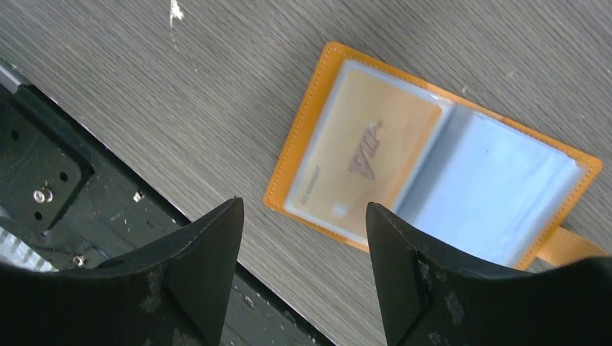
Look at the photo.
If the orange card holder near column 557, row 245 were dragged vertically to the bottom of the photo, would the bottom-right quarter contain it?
yes
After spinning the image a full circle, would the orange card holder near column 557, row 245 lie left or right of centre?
right
